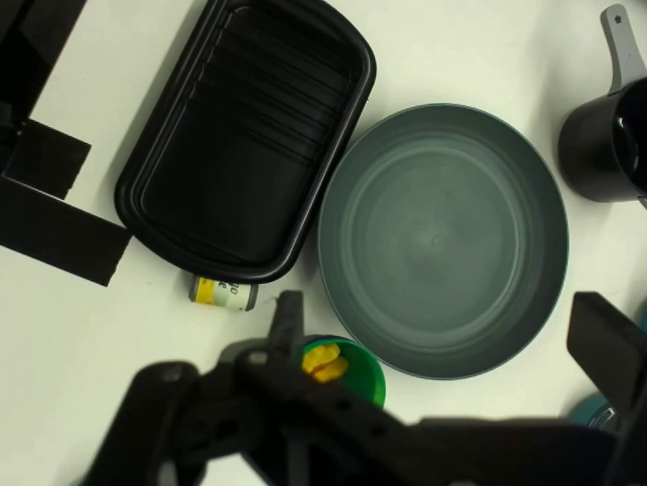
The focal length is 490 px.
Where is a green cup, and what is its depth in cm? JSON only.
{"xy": [369, 374], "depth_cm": 38.9}
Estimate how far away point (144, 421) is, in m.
0.094
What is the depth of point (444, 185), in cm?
48.5
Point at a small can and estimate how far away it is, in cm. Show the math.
Location: (224, 293)
Edge pixels: (190, 289), (256, 299)
Size in pixels = sqrt((256 - 190)^2 + (299 - 289)^2) = 67 px
True size ≈ 5.4 cm
Depth = focal length * true size / size in pixels = 490 * 5.4 / 67 = 39.5 cm
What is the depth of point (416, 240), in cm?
47.8
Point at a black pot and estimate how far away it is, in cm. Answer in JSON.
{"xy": [633, 142], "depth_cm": 54.4}
